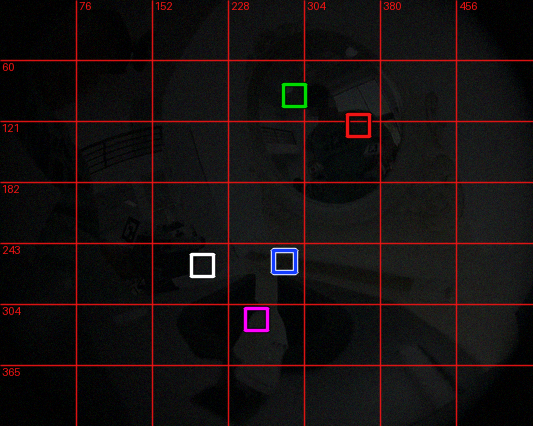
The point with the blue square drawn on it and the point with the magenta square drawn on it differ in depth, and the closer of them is the point with the magenta square drawn on it.
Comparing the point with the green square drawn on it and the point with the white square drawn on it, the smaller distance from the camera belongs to the point with the green square drawn on it.
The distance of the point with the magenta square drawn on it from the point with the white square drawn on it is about 81 centimeters.
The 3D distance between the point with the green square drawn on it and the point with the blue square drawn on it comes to 55 centimeters.
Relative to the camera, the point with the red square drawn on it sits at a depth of 23 centimeters.
